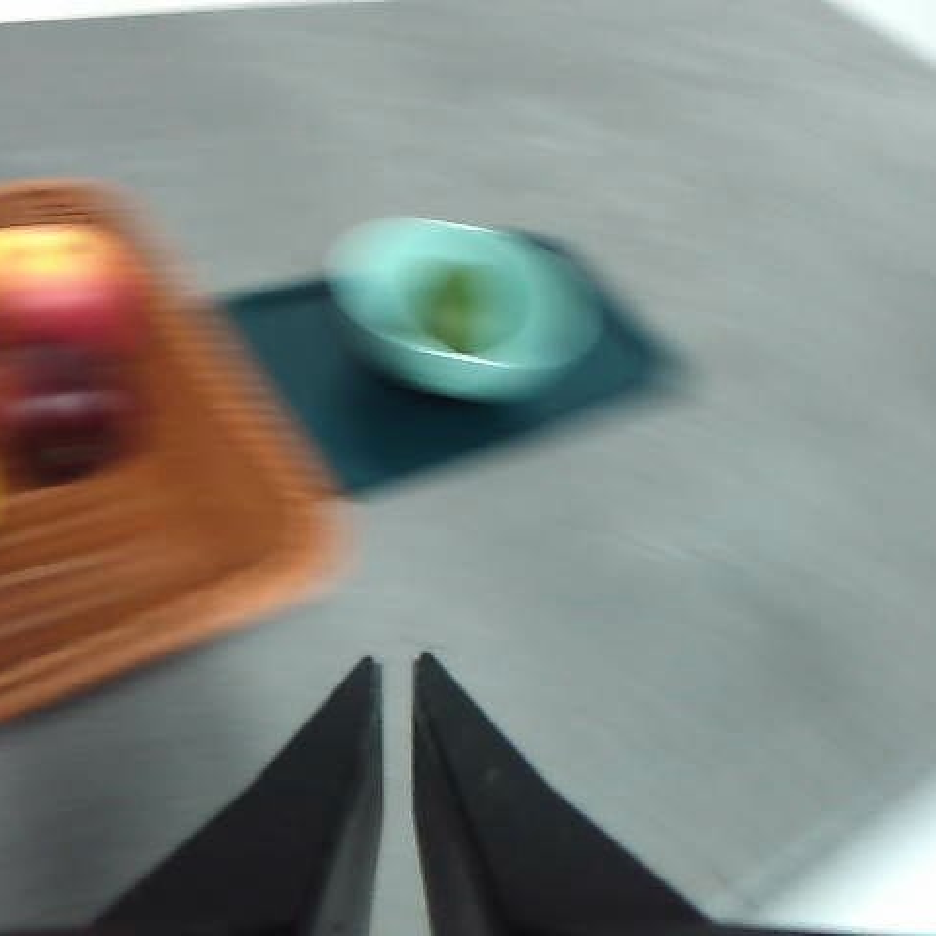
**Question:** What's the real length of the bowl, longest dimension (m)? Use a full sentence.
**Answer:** Measured end to end, the bowl is approximately 0.17 m.

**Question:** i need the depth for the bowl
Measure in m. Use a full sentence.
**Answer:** The distance between the camera and the bowl comes out to 0.50 m.

